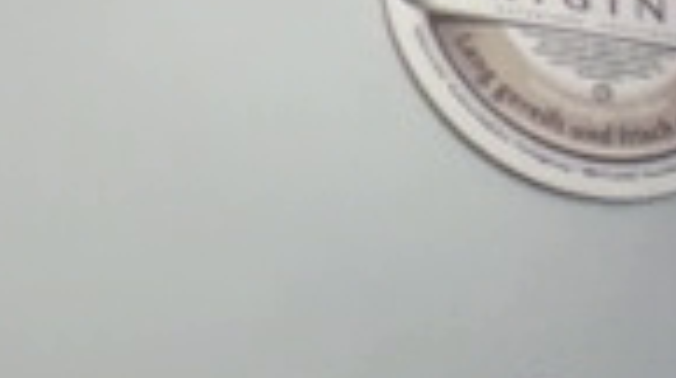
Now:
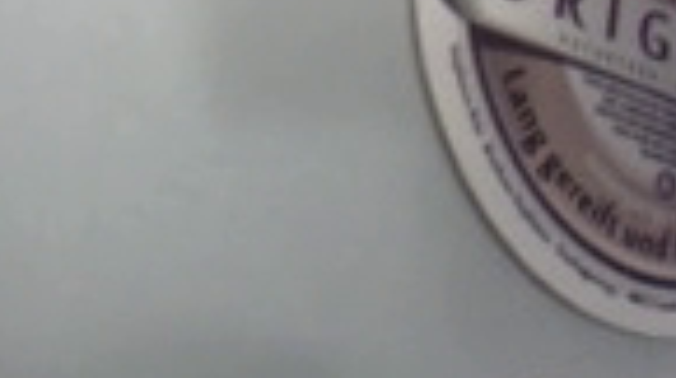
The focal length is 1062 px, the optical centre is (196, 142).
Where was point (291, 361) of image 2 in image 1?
[322, 232]
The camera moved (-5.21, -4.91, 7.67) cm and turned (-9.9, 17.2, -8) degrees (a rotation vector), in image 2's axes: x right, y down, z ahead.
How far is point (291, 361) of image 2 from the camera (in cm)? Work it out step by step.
Match in image 1: (322, 232)
Lens distortion: small
Corrected for the turn = (322, 232) rotated by (9.9, -17.2, 8) degrees = (0, 41)
Disparity in y = 41 - 361 = -320 px
Pixels from centre = 41 - 142 = -101 px
Depth = (focal length * move down - pixels from centre * move ahead) / disparity = (1062 * (-4.91) - (-101) * 7.67) / (-320) = (-5214.42 - (-774.67)) / (-320) = -4439.75 / (-320) = 13.9 cm
